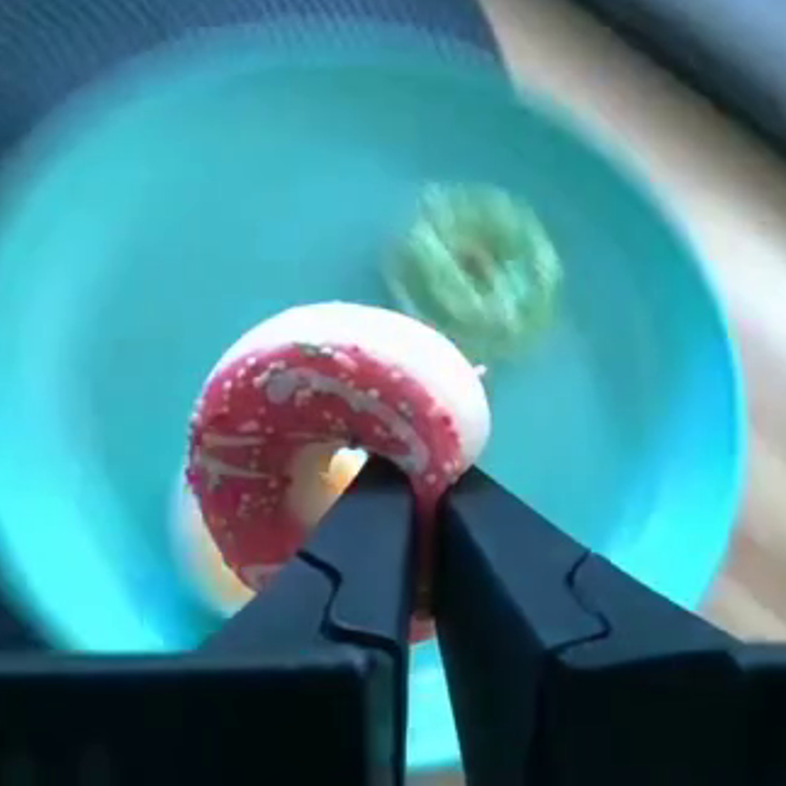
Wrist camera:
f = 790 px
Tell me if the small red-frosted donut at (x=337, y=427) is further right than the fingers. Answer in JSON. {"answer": false}
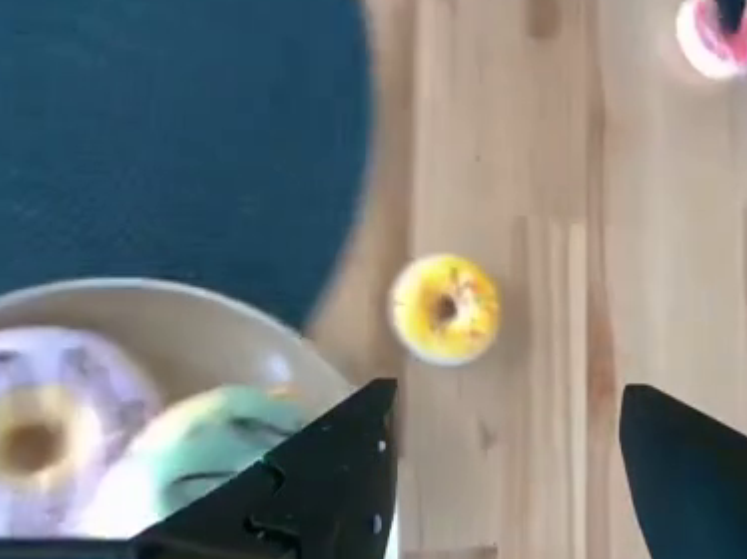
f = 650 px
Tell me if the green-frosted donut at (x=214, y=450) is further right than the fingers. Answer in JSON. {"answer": false}
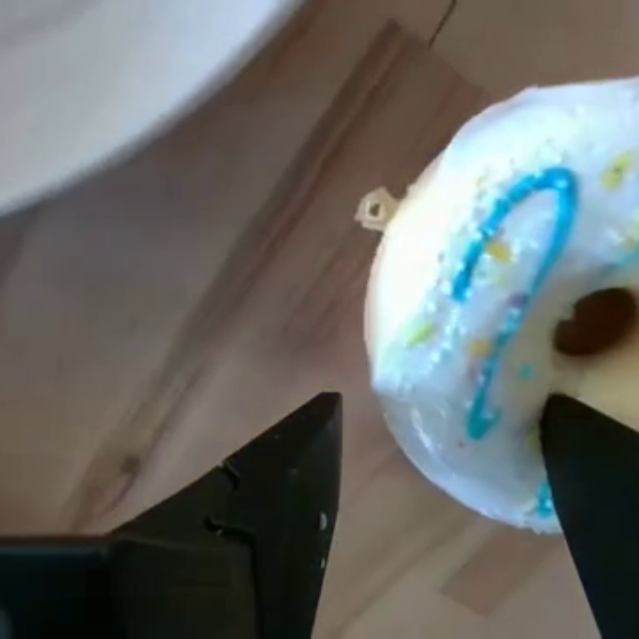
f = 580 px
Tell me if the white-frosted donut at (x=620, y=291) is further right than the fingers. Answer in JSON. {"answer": true}
